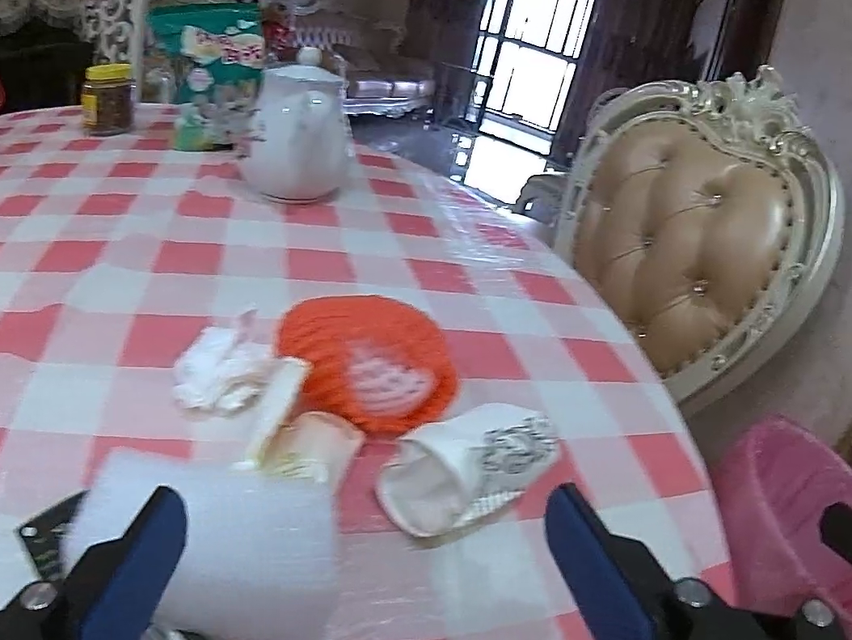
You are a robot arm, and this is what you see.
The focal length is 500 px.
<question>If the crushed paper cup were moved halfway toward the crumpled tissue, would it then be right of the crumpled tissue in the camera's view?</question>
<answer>yes</answer>
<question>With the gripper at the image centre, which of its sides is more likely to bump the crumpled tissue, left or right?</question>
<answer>left</answer>
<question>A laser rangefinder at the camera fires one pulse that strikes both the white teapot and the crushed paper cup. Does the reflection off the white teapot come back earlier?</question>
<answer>no</answer>
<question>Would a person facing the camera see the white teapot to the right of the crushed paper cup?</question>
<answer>yes</answer>
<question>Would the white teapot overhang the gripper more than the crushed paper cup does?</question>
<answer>yes</answer>
